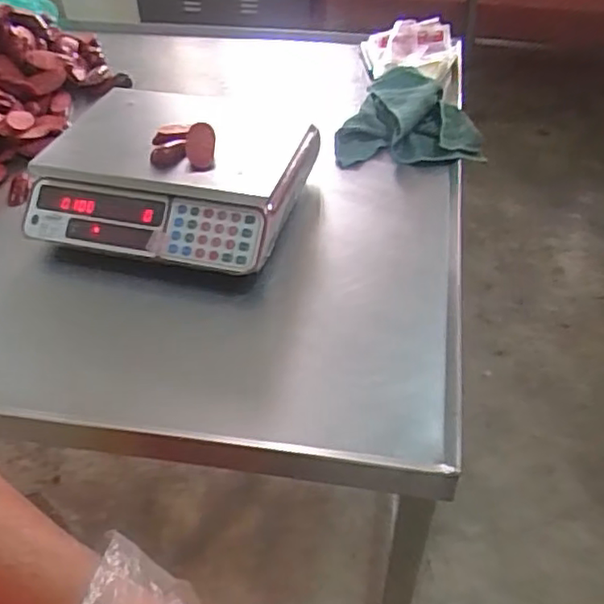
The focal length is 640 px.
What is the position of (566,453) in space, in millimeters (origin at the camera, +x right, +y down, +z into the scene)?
(642, 368, 1562)

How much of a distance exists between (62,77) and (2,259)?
22.29 inches

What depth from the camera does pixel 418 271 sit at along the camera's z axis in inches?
33.79

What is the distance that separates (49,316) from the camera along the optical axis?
86.8 cm

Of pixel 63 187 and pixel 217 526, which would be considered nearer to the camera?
pixel 63 187

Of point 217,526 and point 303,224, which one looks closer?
point 303,224

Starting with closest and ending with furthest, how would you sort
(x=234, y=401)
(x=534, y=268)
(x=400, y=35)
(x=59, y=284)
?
(x=234, y=401), (x=59, y=284), (x=400, y=35), (x=534, y=268)

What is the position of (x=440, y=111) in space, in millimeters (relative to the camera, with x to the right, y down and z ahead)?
(228, -315, 1065)

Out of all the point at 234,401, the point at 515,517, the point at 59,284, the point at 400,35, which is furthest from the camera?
the point at 515,517

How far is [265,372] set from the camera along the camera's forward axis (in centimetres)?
77.7

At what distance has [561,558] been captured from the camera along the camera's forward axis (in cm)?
138.9

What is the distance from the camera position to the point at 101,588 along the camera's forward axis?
0.32m

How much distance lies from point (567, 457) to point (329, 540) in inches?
24.07

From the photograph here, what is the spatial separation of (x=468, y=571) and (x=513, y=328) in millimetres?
750

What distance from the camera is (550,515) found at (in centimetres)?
145.6

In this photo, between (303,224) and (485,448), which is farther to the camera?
(485,448)

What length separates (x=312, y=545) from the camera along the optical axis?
1434 millimetres

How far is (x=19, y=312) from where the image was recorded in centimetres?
87.2

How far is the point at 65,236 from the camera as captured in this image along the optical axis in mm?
894

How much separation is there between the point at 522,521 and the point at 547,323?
64.3 centimetres

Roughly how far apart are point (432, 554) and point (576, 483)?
1.293 ft

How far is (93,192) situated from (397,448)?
53.9 centimetres

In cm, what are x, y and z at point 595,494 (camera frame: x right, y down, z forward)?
(67.6, 44.4, 148.4)
